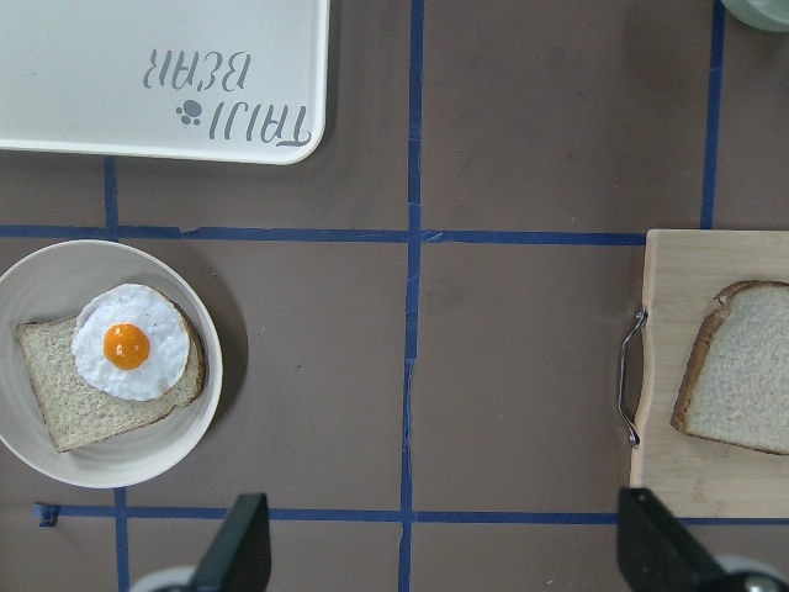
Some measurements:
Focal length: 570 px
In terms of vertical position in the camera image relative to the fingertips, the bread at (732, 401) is further up.
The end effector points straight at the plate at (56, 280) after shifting 28.4 cm to the left and 3.7 cm up.
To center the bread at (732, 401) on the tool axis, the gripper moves 26.1 cm to the right and 6.2 cm down.
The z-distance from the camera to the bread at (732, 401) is 46.6 cm.
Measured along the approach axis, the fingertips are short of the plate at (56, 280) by 29.9 cm.
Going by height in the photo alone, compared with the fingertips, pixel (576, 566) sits lower.
